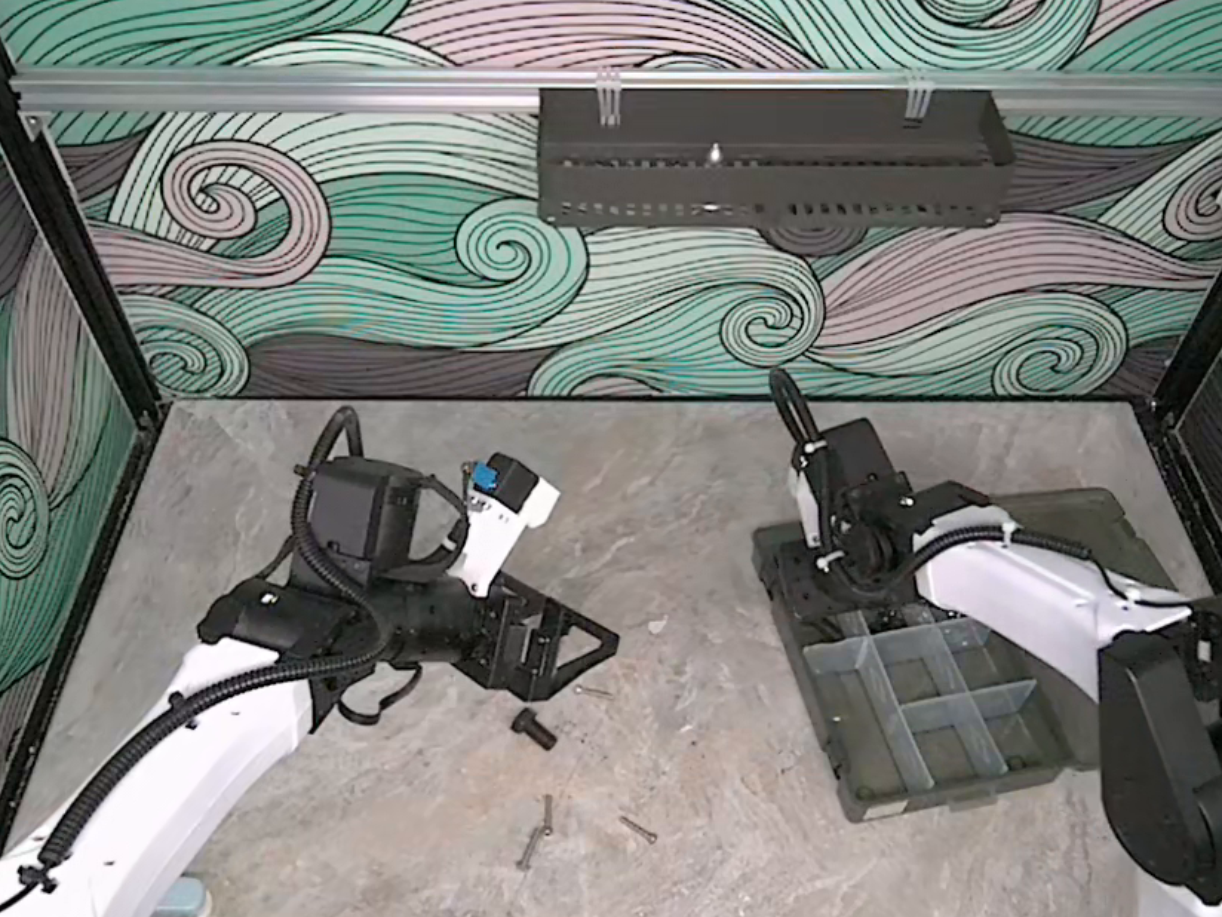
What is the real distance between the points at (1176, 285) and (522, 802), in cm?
87.4
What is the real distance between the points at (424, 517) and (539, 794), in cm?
34.0
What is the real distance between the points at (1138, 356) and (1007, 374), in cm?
14.5
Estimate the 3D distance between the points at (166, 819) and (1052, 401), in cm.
108.2
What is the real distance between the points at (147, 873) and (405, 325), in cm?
84.3
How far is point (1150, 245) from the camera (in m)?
1.120
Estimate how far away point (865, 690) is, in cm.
99.7
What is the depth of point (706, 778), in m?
0.946
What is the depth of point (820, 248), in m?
1.131
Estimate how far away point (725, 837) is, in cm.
91.3
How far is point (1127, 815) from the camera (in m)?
0.553
